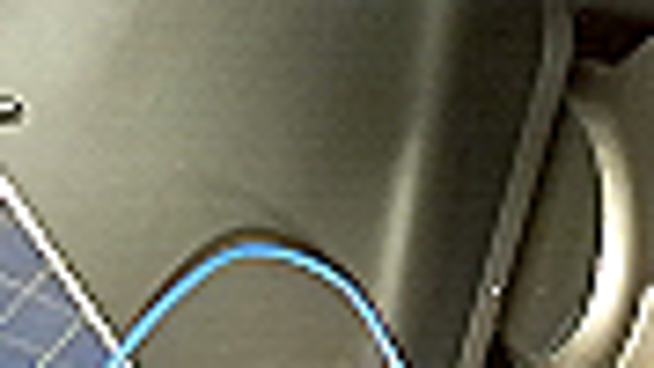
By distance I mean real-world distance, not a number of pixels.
Question: Tell me the distance between the point at [422, 253] and the point at [569, 136]. Roughly is fine. Use a full sentence.
Answer: The point at [569, 136] lies at a distance from the point at [422, 253] of about 0.08 m.

Question: quick check: the point at [569, 136] or the point at [422, 253] closer to cam? Use a full sentence.
Answer: Of the point at [569, 136] and the point at [422, 253], the camera is closer to the point at [569, 136].

Question: Guess how far the point at [231, 224] is from the lens. Roughly is fine. Use a full sentence.
Answer: In camera coordinates, the point at [231, 224] has a depth of 0.27 m.

Question: How far is the point at [91, 3] from where the picture was taken? Roughly is fine. Use a full sentence.
Answer: The camera's distance to the point at [91, 3] comes out to 0.23 m.

Question: Please tell me the depth of the point at [143, 18] as seen from the camera. Roughly is fine. Use a full sentence.
Answer: The depth at the point at [143, 18] is 0.24 m.

Question: How far off is the point at [55, 246] from the point at [143, 18]? Roughly is fine. Use a full sentence.
Answer: The distance separating the point at [143, 18] and the point at [55, 246] is roughly 0.09 m.

Question: how far away is the point at [378, 128] from the camera in this shot
Roughly is fine. Use a full sentence.
Answer: The image puts the point at [378, 128] at a depth of 0.26 m.

